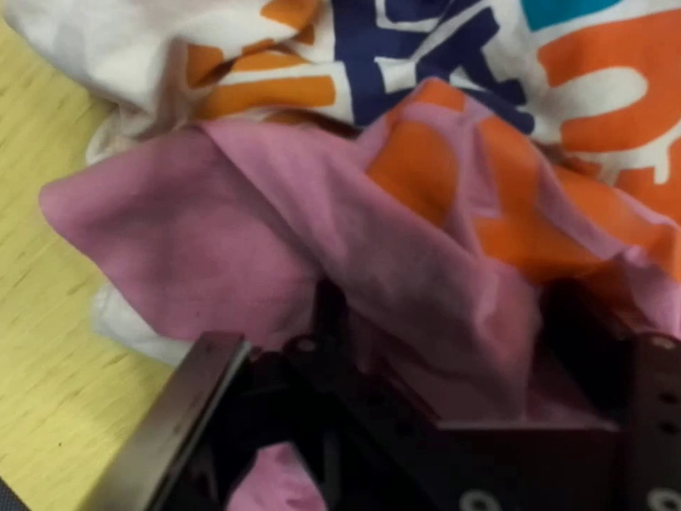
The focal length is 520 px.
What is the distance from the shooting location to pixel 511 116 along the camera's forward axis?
150 millimetres

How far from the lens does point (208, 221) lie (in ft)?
0.52

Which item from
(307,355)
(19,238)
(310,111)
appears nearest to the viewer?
(307,355)

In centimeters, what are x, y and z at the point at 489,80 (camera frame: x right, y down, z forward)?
(4.4, -5.1, 15.1)

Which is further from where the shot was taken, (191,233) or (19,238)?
(19,238)

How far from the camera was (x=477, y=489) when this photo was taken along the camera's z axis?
69mm

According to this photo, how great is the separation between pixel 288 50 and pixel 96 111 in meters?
0.09

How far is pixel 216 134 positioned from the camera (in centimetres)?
14.5

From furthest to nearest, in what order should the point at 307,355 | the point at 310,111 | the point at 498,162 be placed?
the point at 310,111
the point at 498,162
the point at 307,355

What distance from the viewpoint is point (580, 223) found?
13.6 centimetres

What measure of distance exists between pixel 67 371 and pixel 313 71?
18.5 cm

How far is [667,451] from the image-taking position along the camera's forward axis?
0.07 meters

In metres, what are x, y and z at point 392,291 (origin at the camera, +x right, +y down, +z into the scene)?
(0.014, 0.010, 0.141)

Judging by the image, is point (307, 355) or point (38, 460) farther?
point (38, 460)

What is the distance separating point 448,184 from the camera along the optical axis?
0.453ft

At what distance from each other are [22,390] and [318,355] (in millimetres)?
212

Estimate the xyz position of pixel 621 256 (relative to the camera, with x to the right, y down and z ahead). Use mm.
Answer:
(74, 0, 134)

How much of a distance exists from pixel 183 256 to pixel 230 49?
63mm

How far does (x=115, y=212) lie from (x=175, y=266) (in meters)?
0.02

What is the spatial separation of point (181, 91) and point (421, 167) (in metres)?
0.08

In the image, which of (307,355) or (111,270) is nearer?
(307,355)

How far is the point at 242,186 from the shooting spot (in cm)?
15.4

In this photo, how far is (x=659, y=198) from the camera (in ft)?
0.48
